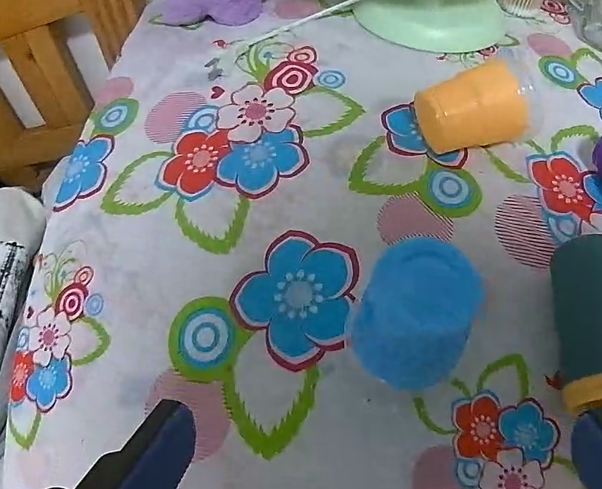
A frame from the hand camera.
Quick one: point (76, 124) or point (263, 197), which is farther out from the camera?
point (76, 124)
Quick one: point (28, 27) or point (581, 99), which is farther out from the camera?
point (28, 27)
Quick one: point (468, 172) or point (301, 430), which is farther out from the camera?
point (468, 172)
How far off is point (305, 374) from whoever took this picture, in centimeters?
27
